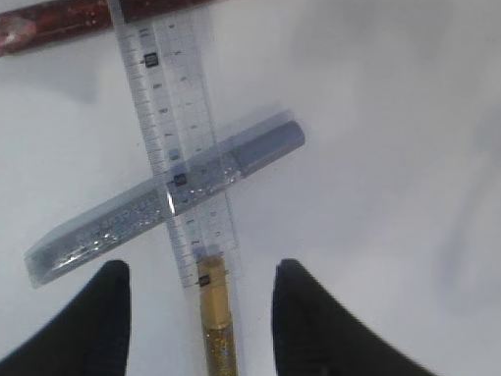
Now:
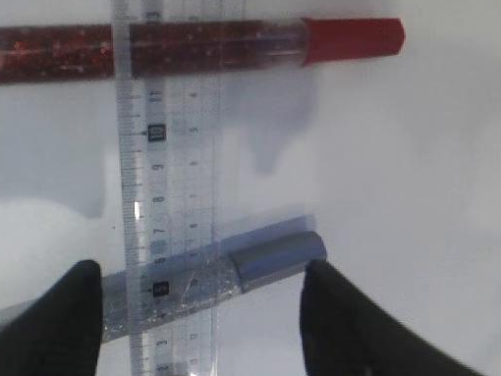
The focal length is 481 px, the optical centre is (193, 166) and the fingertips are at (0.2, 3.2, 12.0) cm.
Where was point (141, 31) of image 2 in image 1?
out of view
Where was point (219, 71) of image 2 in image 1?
[187, 5]
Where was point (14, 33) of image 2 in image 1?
[38, 7]
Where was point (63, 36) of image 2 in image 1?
[71, 2]
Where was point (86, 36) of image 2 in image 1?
out of view
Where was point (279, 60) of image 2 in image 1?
out of view
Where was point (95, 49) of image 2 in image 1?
[95, 6]
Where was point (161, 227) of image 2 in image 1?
[170, 131]
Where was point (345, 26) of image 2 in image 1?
out of view
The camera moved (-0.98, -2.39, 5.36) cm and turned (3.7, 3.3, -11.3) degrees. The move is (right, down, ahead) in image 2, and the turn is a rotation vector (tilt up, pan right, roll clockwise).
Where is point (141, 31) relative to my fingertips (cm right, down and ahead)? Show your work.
In image 1: out of view, so can't triangulate
Estimated depth ≈ 13.0 cm
Right of the camera = (x - centre x) × depth / focal length = (141 - 193) × 13.0 / 481 = -1.4 cm
Down from the camera = (y - centre y) × depth / focal length = (31 - 166) × 13.0 / 481 = -3.6 cm
From the fingertips = (right, down, depth) - fingertips = (-1.4, -3.6, 13.0) - (0.2, 3.2, 12.0) = (-1.6, -6.8, 1.0) cm
Between the fingers? no
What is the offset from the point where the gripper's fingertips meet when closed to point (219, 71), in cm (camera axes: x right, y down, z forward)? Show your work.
In image 1: (187, 5)
Lens distortion: small
Corrected for the turn = (187, 5) rotated by (-3.7, -3.3, 11.3) degrees = (188, 38)
Parallax in y = 38 - 71 = -33 px
Pixels from centre = 38 - 166 = -128 px
Depth = (focal length × move down - pixels from centre × move ahead) / parallax = (481 × (-2.39) - (-128) × 5.36) / (-33) = (-1149.59 - (-686.08)) / (-33) = -463.51 / (-33) = 14.0 cm
Right of the camera = (x - centre x) × depth / focal length = (219 - 193) × 14.0 / 481 = 0.8 cm
Down from the camera = (y - centre y) × depth / focal length = (71 - 166) × 14.0 / 481 = -2.8 cm
From the fingertips = (right, down, depth) - fingertips = (0.8, -2.8, 14.0) - (0.2, 3.2, 12.0) = (0.6, -6.0, 2.0) cm
Between the fingers? no
